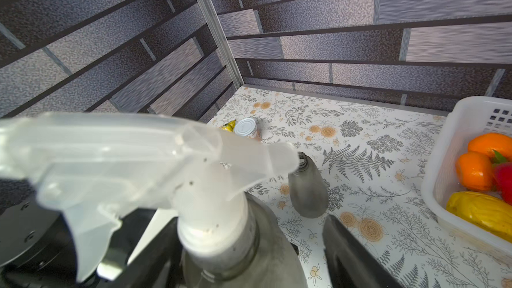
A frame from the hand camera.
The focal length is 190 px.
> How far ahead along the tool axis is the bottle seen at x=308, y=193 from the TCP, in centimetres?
20.7 centimetres ahead.
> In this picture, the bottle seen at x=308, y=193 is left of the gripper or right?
Right for the bottle seen at x=308, y=193.
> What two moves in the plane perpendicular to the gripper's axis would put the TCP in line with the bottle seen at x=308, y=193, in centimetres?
Shift 10.8 centimetres right and 19.9 centimetres down.
